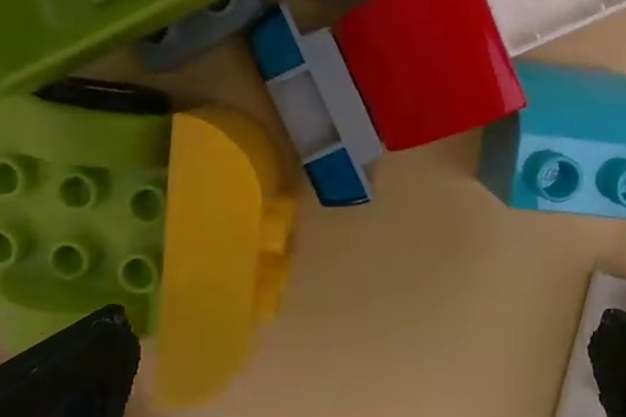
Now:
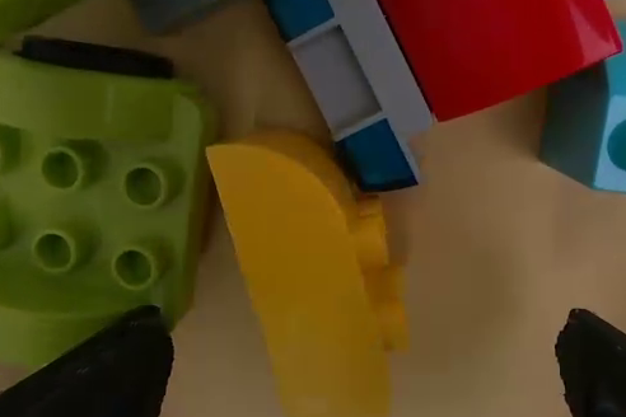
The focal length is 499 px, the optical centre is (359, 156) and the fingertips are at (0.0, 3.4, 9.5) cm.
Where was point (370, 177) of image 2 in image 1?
[329, 194]
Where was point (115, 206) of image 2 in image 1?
[121, 222]
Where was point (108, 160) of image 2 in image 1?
[115, 183]
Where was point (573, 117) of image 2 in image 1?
[498, 149]
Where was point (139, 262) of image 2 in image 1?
[143, 269]
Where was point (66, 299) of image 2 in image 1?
[80, 301]
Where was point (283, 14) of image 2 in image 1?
[262, 58]
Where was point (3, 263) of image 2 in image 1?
[23, 272]
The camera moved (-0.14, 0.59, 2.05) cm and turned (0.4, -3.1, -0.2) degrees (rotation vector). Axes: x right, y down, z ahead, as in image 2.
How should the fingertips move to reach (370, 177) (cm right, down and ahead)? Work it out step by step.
Same point in image 1: (329, 194)
Lens distortion: small
Corrected for the turn = (329, 194) rotated by (-0.4, 3.1, 0.2) degrees = (356, 197)
Parallax in y = 197 − 177 = 20 px
Pixels from centre = 197 − 156 = 41 px
Depth = (focal length × move down − pixels from centre × move ahead) / parallax = (499 × 0.59 − 41 × 2.05) / 20 = (294.41 − 84.05) / 20 = 210.36 / 20 = 10.5 cm
Right of the camera = (x − centre x) × depth / focal length = (370 − 359) × 10.5 / 499 = 0.2 cm
Down from the camera = (y − centre y) × depth / focal length = (177 − 156) × 10.5 / 499 = 0.4 cm
From the fingertips = (right, down, depth) − fingertips = (0.2, 0.4, 10.5) − (0.0, 3.4, 9.5) = (0.2, -3.0, 1.0) cm
If I closed now, would that point be between the fingertips? no
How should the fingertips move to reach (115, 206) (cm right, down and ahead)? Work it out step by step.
Same point in image 1: (121, 222)
Lens distortion: small
Corrected for the turn = (121, 222) rotated by (-0.4, 3.1, 0.2) degrees = (153, 223)
Parallax in x = 153 − 115 = 38 px
Pixels from centre = 153 − 359 = -206 px
Depth = (focal length × move right − pixels from centre × move ahead) / parallax = (499 × (-0.14) − (-206) × 2.05) / 38 = (-69.86 − (-422.3)) / 38 = 352.44 / 38 = 9.3 cm
Right of the camera = (x − centre x) × depth / focal length = (115 − 359) × 9.3 / 499 = -4.5 cm
Down from the camera = (y − centre y) × depth / focal length = (206 − 156) × 9.3 / 499 = 0.9 cm
From the fingertips = (right, down, depth) − fingertips = (-4.5, 0.9, 9.3) − (0.0, 3.4, 9.5) = (-4.5, -2.5, -0.2) cm
If I closed now, would that point be between the fingertips? no
